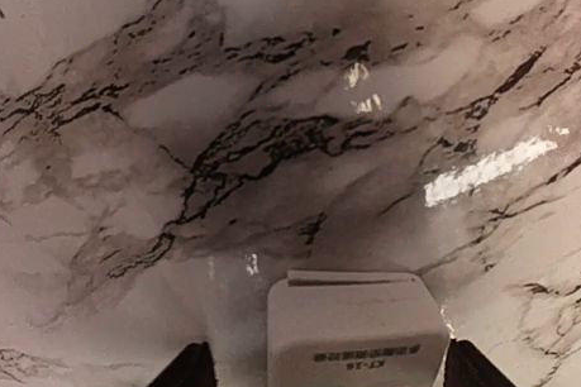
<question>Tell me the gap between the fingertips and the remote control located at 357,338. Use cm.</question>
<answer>The remote control located at 357,338 is 2.8cm away.</answer>
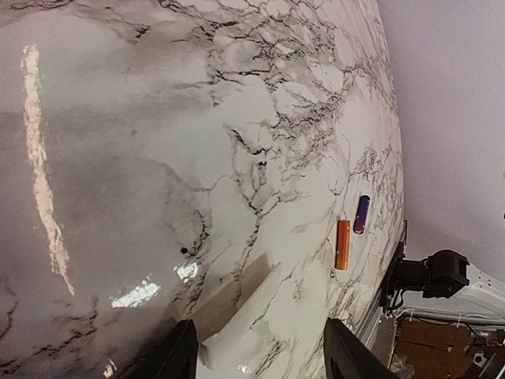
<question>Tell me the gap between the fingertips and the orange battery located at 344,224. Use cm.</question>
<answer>The orange battery located at 344,224 is 14.7cm away.</answer>
